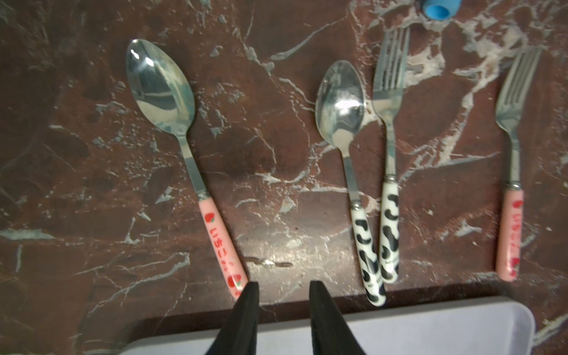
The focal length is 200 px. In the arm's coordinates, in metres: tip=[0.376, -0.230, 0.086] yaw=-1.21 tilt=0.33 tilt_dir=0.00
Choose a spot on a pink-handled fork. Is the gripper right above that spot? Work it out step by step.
Pink-handled fork: pixel (512, 160)
Spot straight below the gripper: (273, 228)
Error right in the picture ≈ 0.196 m
Error up in the picture ≈ 0.050 m
Picture right, in the arm's axes = (cos(yaw), sin(yaw)) = (cos(-1.21), sin(-1.21)) = (0.353, -0.936)
Picture up, in the arm's axes = (-sin(yaw), cos(yaw)) = (0.936, 0.353)
Move = error right × picture right + error up × picture up = 0.196 × (0.353, -0.936) + 0.050 × (0.936, 0.353) = (0.116, -0.166) m
Target = tip + move = (0.376, -0.230) + (0.116, -0.166) = (0.492, -0.396) m
Length of the move = √(0.116² + (-0.166)²) = 0.203 m
Lined up (within 0.02 m)? 0.203 ≥ 0.02, so no
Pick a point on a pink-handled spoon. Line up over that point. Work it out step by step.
Pink-handled spoon: pixel (187, 153)
Spot straight below the gripper: (273, 228)
Error right in the picture ≈ -0.061 m
Error up in the picture ≈ 0.057 m
Picture right, in the arm's axes = (cos(yaw), sin(yaw)) = (cos(-1.21), sin(-1.21)) = (0.353, -0.936)
Picture up, in the arm's axes = (-sin(yaw), cos(yaw)) = (0.936, 0.353)
Move = error right × picture right + error up × picture up = -0.061 × (0.353, -0.936) + 0.057 × (0.936, 0.353) = (0.032, 0.077) m
Target = tip + move = (0.376, -0.230) + (0.032, 0.077) = (0.408, -0.153) m
Length of the move = √(0.032² + 0.077²) = 0.083 m
Already lined up (within 0.02 m)? 0.083 ≥ 0.02, so no
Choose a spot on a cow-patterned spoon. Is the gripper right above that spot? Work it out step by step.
Cow-patterned spoon: pixel (348, 160)
Spot straight below the gripper: (273, 228)
Error right in the picture ≈ 0.058 m
Error up in the picture ≈ 0.052 m
Picture right, in the arm's axes = (cos(yaw), sin(yaw)) = (cos(-1.21), sin(-1.21)) = (0.353, -0.936)
Picture up, in the arm's axes = (-sin(yaw), cos(yaw)) = (0.936, 0.353)
Move = error right × picture right + error up × picture up = 0.058 × (0.353, -0.936) + 0.052 × (0.936, 0.353) = (0.069, -0.036) m
Target = tip + move = (0.376, -0.230) + (0.069, -0.036) = (0.445, -0.266) m
Length of the move = √(0.069² + (-0.036)²) = 0.078 m
Lined up (within 0.02 m)? 0.078 ≥ 0.02, so no
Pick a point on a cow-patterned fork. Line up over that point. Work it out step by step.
Cow-patterned fork: pixel (388, 147)
Spot straight below the gripper: (273, 228)
Error right in the picture ≈ 0.089 m
Error up in the picture ≈ 0.060 m
Picture right, in the arm's axes = (cos(yaw), sin(yaw)) = (cos(-1.21), sin(-1.21)) = (0.353, -0.936)
Picture up, in the arm's axes = (-sin(yaw), cos(yaw)) = (0.936, 0.353)
Move = error right × picture right + error up × picture up = 0.089 × (0.353, -0.936) + 0.060 × (0.936, 0.353) = (0.088, -0.062) m
Target = tip + move = (0.376, -0.230) + (0.088, -0.062) = (0.464, -0.292) m
Length of the move = √(0.088² + (-0.062)²) = 0.108 m
Already lined up (within 0.02 m)? 0.108 ≥ 0.02, so no
